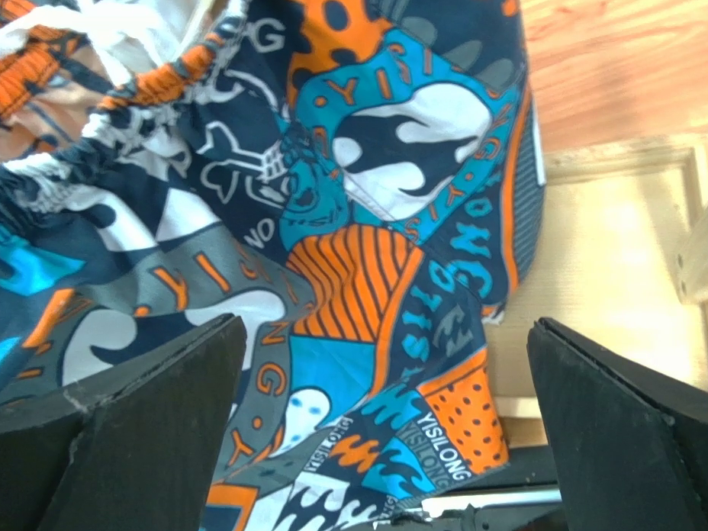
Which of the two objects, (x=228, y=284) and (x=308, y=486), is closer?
(x=228, y=284)

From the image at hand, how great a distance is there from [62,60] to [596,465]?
0.633 ft

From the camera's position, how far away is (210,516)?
0.279m

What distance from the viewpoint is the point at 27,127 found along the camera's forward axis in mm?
165

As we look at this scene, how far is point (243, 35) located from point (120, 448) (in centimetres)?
15.9

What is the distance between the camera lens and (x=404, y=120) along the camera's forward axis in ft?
0.845

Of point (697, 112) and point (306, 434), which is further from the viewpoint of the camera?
point (697, 112)

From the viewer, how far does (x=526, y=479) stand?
1.427 ft

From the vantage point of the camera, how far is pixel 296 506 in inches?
13.34

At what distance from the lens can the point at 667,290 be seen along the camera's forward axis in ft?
1.360

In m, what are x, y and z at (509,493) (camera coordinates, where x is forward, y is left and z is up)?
(0.434, -0.140, -0.205)

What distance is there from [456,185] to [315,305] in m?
0.131

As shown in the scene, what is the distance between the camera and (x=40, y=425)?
72mm

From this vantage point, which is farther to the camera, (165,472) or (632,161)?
(632,161)

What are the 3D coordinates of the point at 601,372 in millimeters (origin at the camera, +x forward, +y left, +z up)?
(90, -47, -20)

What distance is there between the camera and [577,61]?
1.639 feet

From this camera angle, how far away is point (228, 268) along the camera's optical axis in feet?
0.645

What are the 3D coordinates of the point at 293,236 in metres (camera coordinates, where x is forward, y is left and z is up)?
(0.272, 0.033, 0.016)

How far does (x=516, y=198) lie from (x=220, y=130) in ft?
0.829

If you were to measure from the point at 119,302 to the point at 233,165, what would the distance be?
2.85 inches

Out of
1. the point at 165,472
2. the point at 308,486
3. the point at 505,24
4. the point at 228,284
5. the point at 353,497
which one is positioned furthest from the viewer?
the point at 353,497

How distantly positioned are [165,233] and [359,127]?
4.71 inches

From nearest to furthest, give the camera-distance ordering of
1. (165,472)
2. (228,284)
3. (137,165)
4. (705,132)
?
(165,472), (137,165), (228,284), (705,132)
